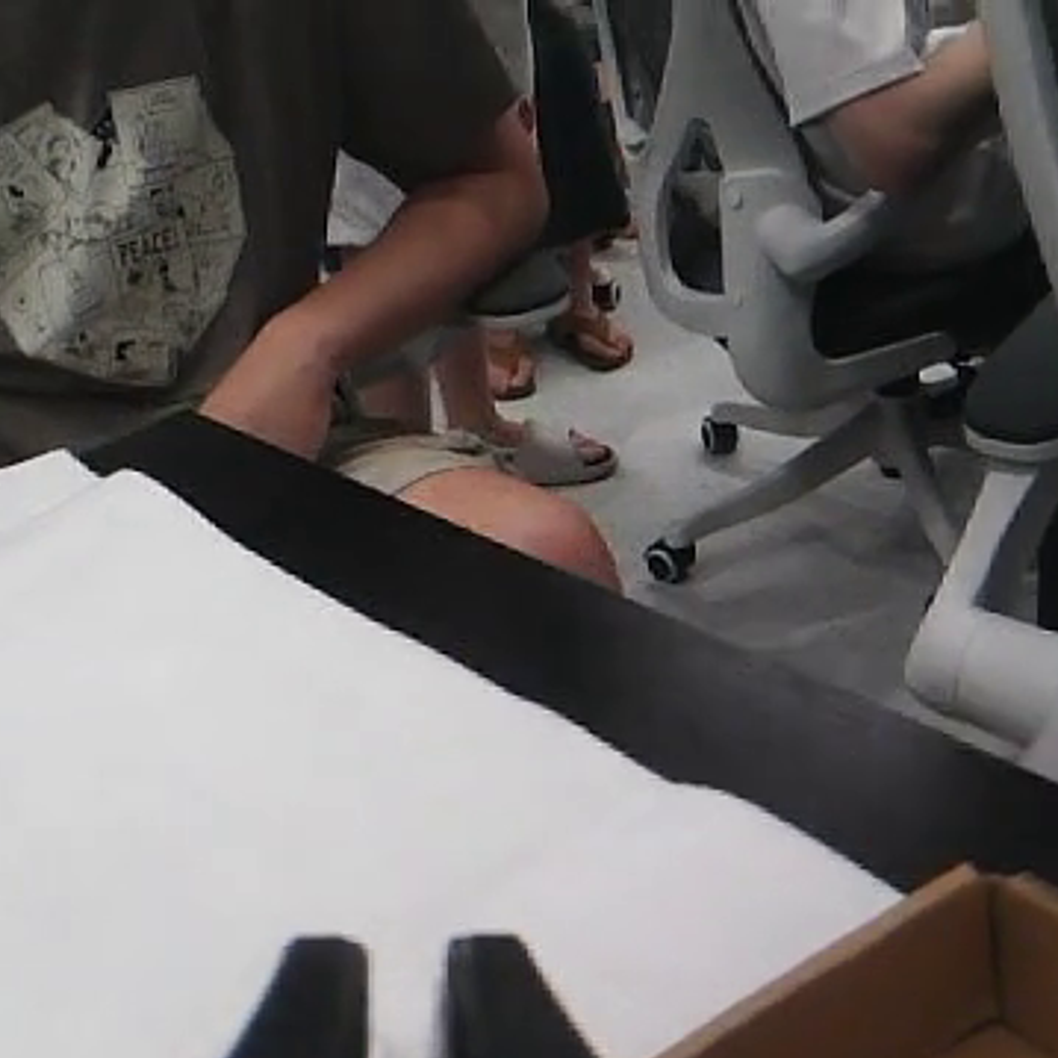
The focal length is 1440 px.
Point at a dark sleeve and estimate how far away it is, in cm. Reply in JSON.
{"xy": [422, 75], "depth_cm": 98.4}
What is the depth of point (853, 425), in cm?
203.5
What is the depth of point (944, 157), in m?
1.412
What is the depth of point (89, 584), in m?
0.608
